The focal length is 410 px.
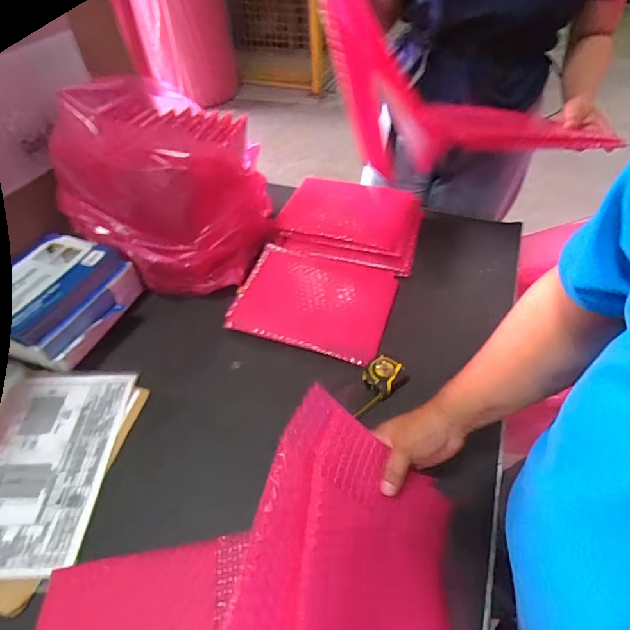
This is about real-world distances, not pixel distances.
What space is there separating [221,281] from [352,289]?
25.5 cm

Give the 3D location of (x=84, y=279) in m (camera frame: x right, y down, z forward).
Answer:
(-0.382, -0.059, 0.675)

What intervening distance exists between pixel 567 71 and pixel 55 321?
99.8cm

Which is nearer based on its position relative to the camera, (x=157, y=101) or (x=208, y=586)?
(x=208, y=586)

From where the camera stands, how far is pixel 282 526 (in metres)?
0.335

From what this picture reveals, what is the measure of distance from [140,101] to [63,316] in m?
0.393

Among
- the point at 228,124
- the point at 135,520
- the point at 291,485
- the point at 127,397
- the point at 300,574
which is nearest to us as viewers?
the point at 300,574

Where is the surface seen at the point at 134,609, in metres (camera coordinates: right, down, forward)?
(-0.194, 0.316, 0.438)

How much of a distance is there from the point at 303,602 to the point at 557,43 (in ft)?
3.033

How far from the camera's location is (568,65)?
0.748 m

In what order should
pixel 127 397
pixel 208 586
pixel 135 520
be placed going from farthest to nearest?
pixel 127 397, pixel 135 520, pixel 208 586

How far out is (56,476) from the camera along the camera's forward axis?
1.816 ft

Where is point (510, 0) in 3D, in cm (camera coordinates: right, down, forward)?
(29.4, -47.3, 61.3)

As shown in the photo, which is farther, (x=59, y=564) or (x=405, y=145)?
(x=405, y=145)

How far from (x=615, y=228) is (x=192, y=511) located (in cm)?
52.2

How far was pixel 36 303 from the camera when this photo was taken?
2.049 ft

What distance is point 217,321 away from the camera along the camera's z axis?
734 millimetres

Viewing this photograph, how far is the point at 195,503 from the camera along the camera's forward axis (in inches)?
20.45

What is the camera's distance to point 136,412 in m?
0.611

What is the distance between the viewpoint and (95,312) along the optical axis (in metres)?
0.678

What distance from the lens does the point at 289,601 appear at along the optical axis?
0.298m

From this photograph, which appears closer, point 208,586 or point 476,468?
point 208,586
